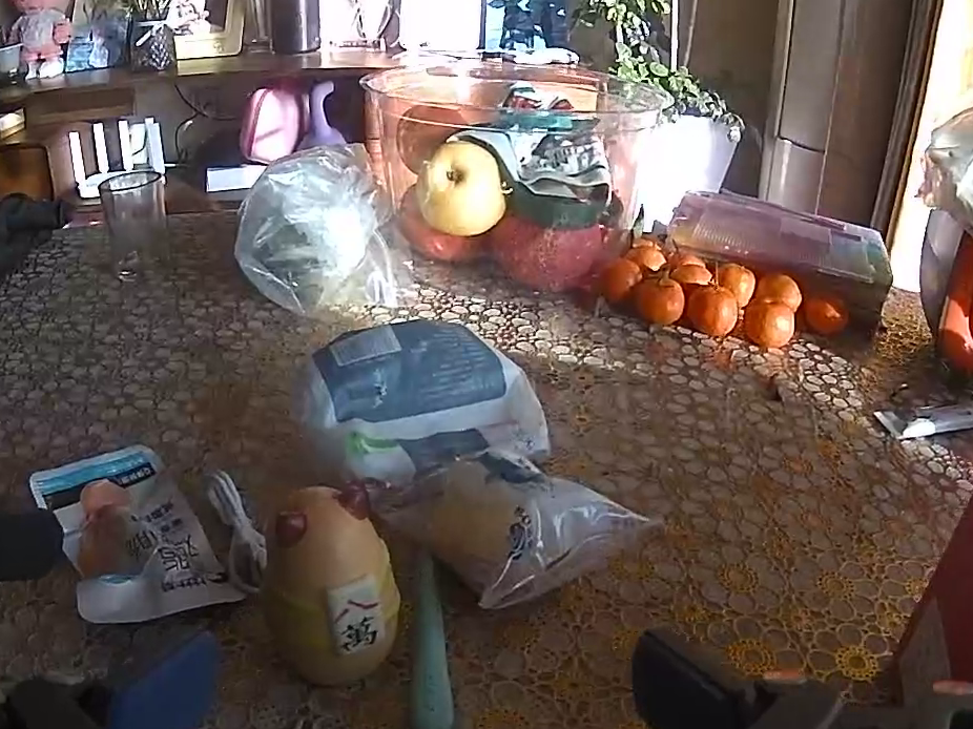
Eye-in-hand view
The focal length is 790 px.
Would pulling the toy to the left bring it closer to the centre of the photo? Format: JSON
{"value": "no"}
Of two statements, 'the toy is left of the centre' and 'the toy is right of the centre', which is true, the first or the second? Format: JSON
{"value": "the first"}
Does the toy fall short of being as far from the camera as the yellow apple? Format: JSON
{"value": "yes"}
